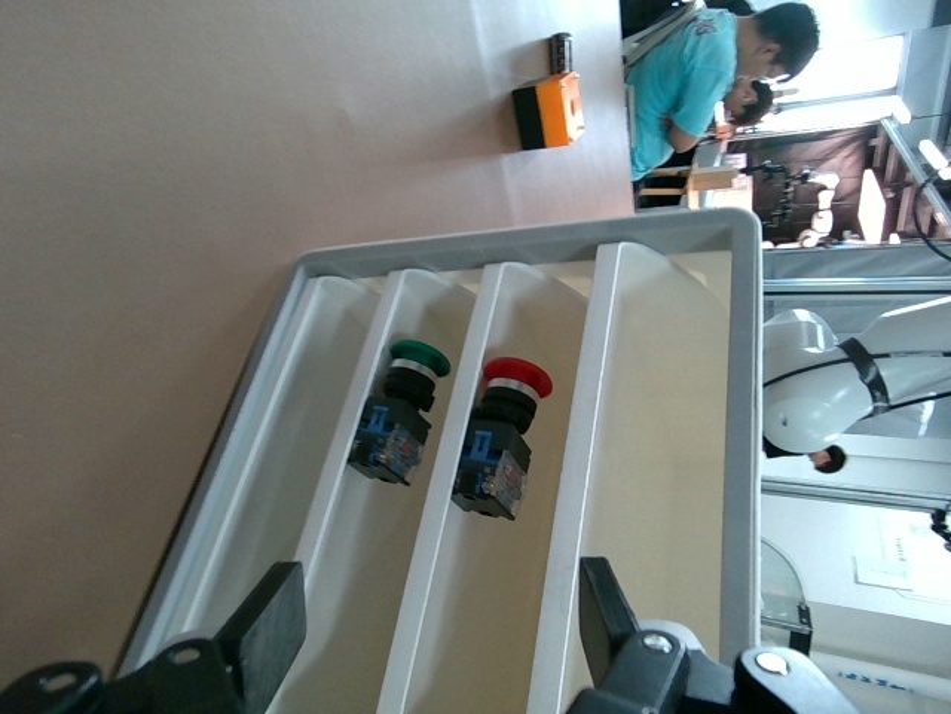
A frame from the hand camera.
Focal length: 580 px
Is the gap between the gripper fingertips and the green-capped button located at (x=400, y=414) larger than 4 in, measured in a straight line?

Yes

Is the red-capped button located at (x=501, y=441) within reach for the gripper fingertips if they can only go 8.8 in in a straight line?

Yes

